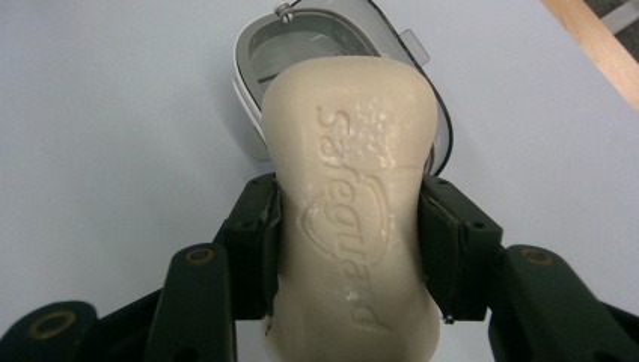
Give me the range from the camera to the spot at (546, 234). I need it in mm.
220 mm
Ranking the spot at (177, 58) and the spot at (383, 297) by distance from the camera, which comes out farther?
the spot at (177, 58)
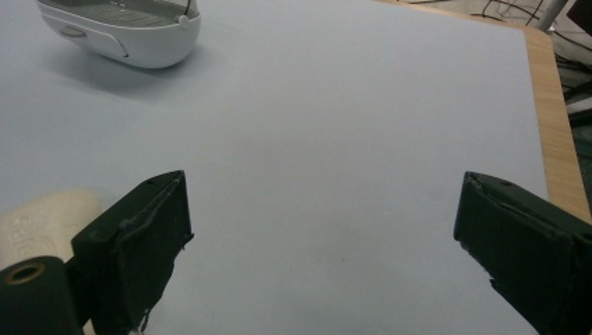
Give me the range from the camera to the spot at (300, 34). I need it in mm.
318 mm
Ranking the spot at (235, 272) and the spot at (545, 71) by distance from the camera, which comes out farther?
the spot at (545, 71)
